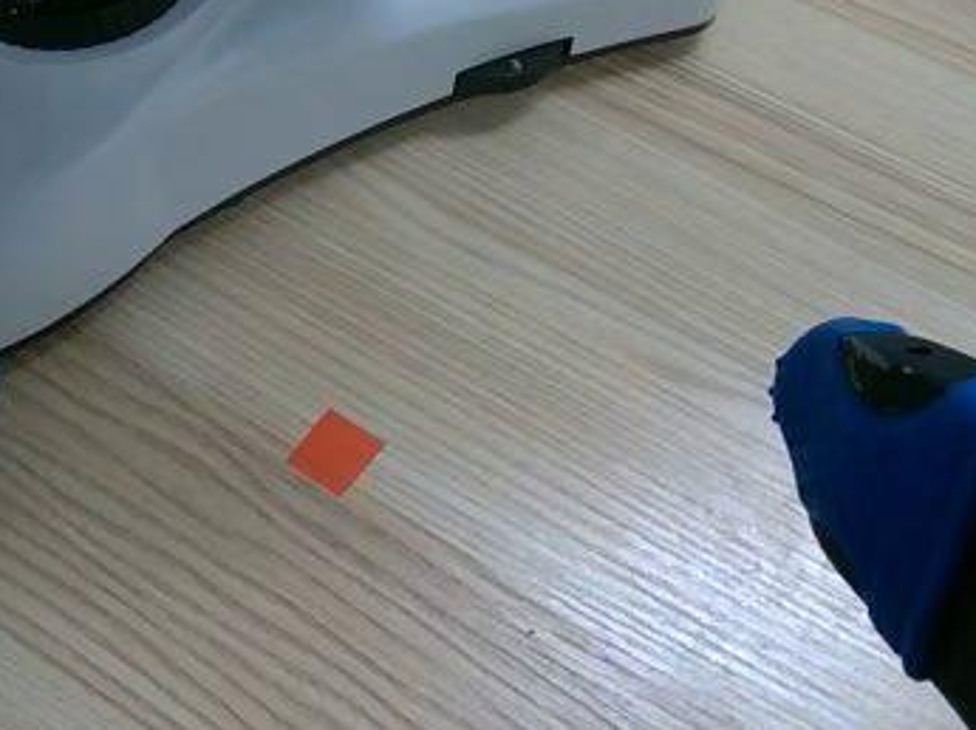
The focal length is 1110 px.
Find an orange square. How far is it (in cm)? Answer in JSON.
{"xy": [338, 451], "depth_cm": 30.2}
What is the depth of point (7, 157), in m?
0.27
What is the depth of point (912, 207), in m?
0.35
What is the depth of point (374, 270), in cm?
33.1
